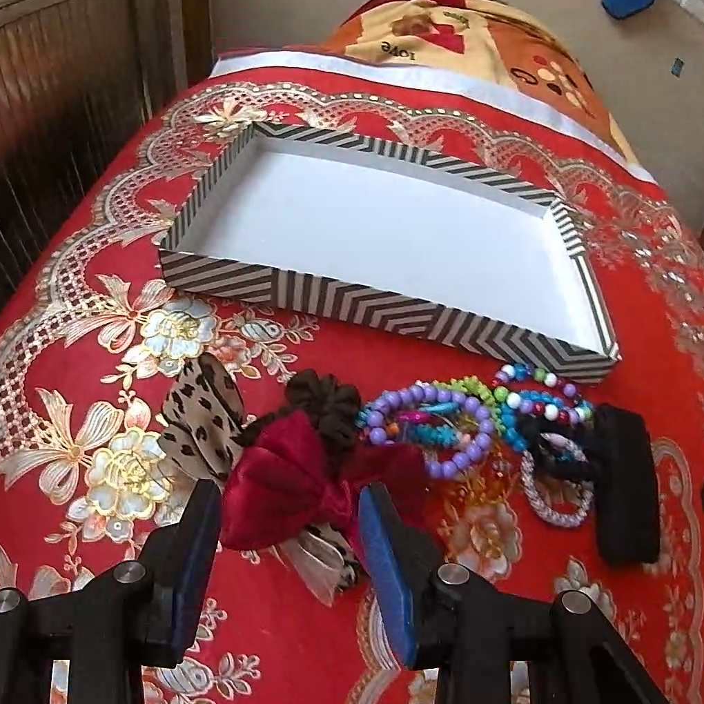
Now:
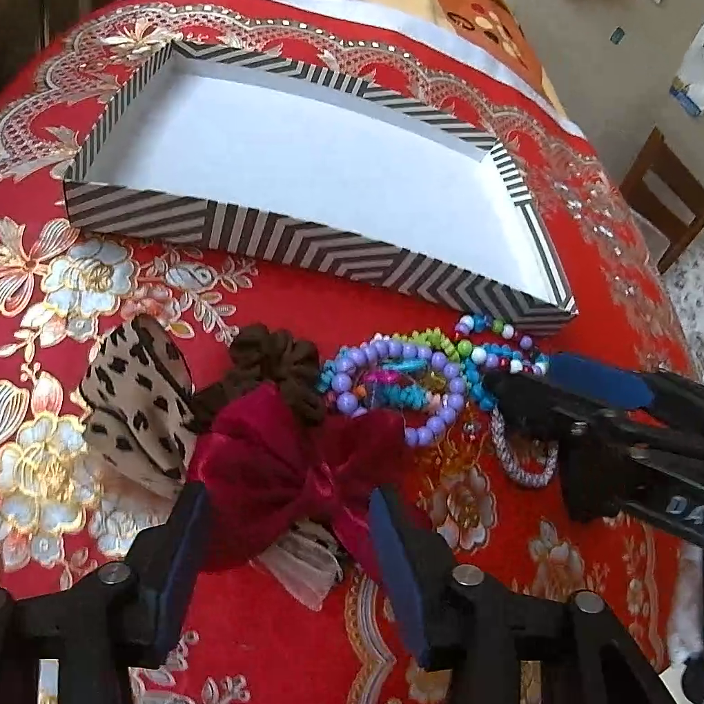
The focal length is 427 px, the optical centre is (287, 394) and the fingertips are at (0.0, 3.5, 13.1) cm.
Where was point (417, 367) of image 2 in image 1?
[449, 409]
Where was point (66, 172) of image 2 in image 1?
[162, 241]
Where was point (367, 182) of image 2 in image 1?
[425, 246]
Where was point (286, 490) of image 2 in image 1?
[305, 499]
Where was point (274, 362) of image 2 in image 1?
[320, 402]
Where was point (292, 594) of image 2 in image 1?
[311, 590]
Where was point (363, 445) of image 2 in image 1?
[383, 470]
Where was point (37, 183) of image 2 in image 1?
[140, 248]
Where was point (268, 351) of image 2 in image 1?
[316, 392]
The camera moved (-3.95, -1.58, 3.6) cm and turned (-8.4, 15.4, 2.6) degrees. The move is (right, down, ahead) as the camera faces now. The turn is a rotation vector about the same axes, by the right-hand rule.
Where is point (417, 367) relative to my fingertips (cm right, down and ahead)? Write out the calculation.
Same point in image 1: (449, 409)
Lens distortion: small
Corrected for the turn = (449, 409) rotated by (8.4, -15.4, -2.6) degrees = (327, 342)
Parallax in x = 327 - 417 = -90 px
Pixels from centre = 327 - 287 = 40 px
Depth = (focal length * move right - pixels from centre * move ahead) / parallax = (427 * (-3.95) - 40 * 3.6) / (-90) = (-1686.65 - 144) / (-90) = -1830.65 / (-90) = 20.3 cm
Right of the camera ≈ 6.4 cm
Down from the camera ≈ -1.3 cm
Offset = (right, down, depth) - fingertips = (6.4, -1.3, 20.3) - (0.0, 3.5, 13.1) = (6.4, -4.8, 7.2) cm
Would the fingertips close on that exact spot? no
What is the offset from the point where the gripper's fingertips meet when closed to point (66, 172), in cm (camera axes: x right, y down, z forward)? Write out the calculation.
Same point in image 1: (162, 241)
Lens distortion: too large to triangulate
Depth ≈ 17.4 cm
Right of the camera ≈ -11.2 cm
Down from the camera ≈ -11.3 cm
Offset = (right, down, depth) - fingertips = (-11.2, -11.3, 17.4) - (0.0, 3.5, 13.1) = (-11.2, -14.8, 4.3) cm
Would the fingertips close on that exact spot? no
